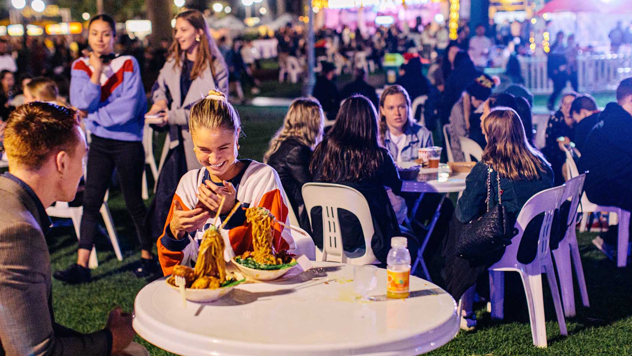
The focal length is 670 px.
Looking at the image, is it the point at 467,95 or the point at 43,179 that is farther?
the point at 467,95

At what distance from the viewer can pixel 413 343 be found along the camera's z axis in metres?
2.10

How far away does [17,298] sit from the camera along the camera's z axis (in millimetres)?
1924

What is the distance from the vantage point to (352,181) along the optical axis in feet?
14.1

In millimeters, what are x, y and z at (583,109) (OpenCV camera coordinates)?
(2620, -670, 6621)

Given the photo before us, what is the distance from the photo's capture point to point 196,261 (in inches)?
95.9

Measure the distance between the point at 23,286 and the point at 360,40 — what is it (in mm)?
27319

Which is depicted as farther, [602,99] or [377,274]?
[602,99]

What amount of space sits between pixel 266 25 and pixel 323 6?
9.26 m

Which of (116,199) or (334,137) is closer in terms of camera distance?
(334,137)

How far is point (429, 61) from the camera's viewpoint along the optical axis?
23.6 meters

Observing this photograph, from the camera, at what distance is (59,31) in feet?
206

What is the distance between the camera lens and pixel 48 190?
219cm

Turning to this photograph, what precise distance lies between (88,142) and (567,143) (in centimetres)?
482

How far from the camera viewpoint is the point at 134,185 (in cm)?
544

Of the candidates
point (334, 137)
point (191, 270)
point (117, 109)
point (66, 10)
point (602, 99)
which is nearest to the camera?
point (191, 270)

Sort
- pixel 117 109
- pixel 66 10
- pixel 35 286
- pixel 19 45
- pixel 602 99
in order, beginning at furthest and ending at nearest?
1. pixel 66 10
2. pixel 19 45
3. pixel 602 99
4. pixel 117 109
5. pixel 35 286

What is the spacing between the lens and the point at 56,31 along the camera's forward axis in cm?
6355

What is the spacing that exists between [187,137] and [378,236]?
1677 mm

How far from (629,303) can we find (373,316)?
11.1ft

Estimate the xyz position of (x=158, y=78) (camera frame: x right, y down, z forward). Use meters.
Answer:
(-1.25, -0.79, 5.36)

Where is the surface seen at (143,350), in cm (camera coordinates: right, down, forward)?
(-66, 66, 260)

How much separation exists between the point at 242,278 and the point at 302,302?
0.31 meters
